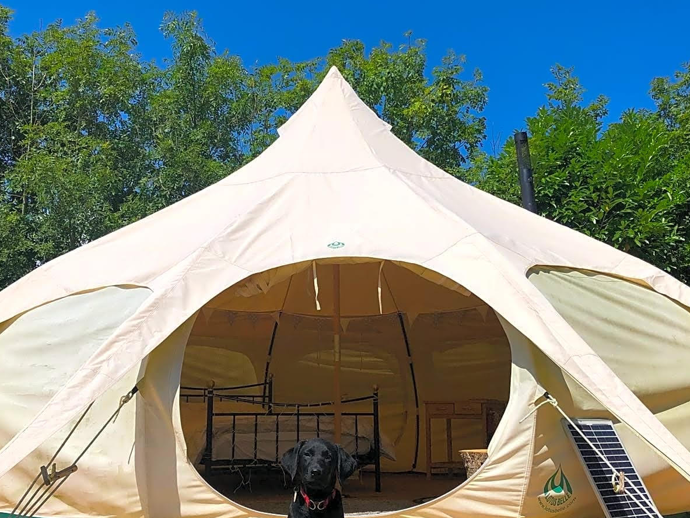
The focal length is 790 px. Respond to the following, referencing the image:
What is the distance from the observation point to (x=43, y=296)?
217 inches

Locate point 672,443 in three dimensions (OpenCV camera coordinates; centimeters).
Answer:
(153, 86, 364)

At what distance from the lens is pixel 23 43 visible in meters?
20.6

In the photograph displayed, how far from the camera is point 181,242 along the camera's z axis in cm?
559

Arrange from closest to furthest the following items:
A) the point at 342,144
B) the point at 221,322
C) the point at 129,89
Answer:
the point at 342,144 < the point at 221,322 < the point at 129,89

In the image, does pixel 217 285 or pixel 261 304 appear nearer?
pixel 217 285

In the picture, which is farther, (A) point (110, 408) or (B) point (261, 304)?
(B) point (261, 304)

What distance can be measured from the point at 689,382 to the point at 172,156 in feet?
45.0

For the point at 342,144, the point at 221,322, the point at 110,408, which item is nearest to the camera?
the point at 110,408

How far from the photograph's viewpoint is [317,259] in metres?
5.04

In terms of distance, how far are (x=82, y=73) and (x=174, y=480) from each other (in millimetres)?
16451

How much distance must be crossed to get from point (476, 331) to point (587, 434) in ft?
13.3

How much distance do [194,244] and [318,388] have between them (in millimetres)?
3870

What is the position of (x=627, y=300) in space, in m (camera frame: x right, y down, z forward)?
(1.99, 0.29, 5.52)

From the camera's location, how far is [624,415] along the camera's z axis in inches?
149

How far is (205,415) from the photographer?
26.8 ft

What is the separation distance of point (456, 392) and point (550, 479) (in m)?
4.14

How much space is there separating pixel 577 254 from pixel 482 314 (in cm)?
262

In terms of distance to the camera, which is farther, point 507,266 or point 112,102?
point 112,102

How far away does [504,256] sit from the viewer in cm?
493

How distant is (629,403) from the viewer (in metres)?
3.85

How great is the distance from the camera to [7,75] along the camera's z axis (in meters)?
19.2

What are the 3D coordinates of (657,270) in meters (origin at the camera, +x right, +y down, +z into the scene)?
(2.37, 0.09, 5.98)
